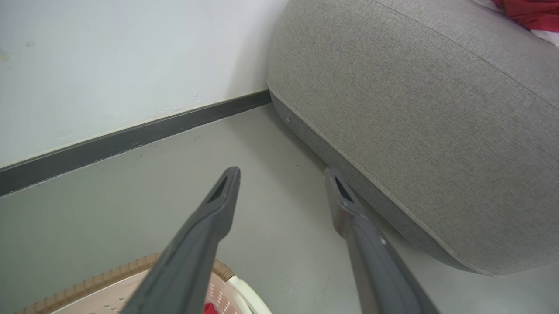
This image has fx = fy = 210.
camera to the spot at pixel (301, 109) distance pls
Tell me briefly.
Roughly 41.3 cm.
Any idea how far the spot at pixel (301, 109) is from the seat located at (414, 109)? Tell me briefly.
19.8 cm or so.
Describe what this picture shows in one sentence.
Two dark gripper fingers reach over a grey floor, with a grey upholstered piece of furniture on the right, a white wall with a dark skirting board behind, and part of a light-coloured basket at the bottom.
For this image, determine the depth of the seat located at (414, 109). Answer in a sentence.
That's 27.3 cm.
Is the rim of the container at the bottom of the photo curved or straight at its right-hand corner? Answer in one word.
Curved
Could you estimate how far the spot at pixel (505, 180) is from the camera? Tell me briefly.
Maybe 23.1 cm.
